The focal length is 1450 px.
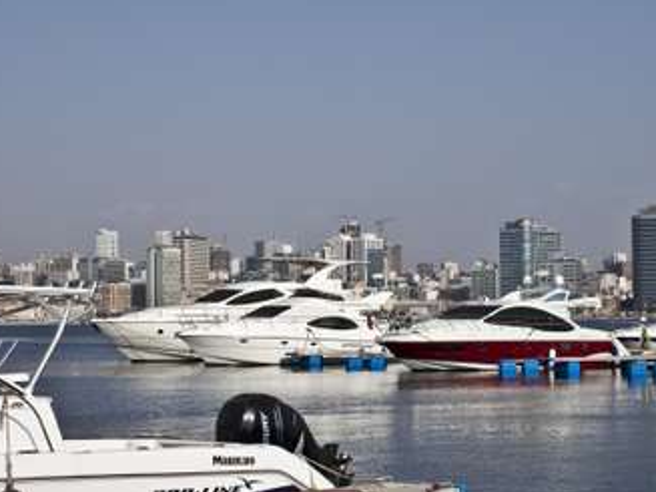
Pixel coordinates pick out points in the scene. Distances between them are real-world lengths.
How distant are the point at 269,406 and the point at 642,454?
476 inches

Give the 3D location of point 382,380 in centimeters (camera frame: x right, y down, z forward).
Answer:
(199, 493, 5297)

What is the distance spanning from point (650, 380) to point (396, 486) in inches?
1518

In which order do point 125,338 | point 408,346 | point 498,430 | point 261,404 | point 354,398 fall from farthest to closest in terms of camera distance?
point 125,338 > point 408,346 > point 354,398 > point 498,430 > point 261,404

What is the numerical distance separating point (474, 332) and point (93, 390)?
14815 mm

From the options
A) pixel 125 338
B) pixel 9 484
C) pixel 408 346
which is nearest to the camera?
pixel 9 484

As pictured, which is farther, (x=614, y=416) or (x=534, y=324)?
(x=534, y=324)

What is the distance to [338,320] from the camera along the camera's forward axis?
215 feet

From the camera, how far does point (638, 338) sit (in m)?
69.1

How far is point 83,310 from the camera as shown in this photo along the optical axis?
1822 centimetres

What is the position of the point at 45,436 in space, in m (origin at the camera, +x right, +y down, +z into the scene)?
(-3.02, 2.04, 15.55)

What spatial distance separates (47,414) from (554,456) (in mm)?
13548

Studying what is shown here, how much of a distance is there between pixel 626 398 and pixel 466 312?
14986 millimetres

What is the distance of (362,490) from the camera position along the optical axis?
53.4 feet

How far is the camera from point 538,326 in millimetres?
57082

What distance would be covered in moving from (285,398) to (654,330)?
2804cm

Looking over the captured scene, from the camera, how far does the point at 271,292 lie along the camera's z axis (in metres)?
66.4

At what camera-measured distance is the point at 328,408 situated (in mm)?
39912

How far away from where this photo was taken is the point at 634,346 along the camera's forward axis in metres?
67.9

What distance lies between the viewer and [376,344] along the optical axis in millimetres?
65041

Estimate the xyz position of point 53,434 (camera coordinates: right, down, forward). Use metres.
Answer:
(-2.94, 2.02, 15.60)

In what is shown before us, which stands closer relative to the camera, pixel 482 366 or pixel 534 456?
pixel 534 456
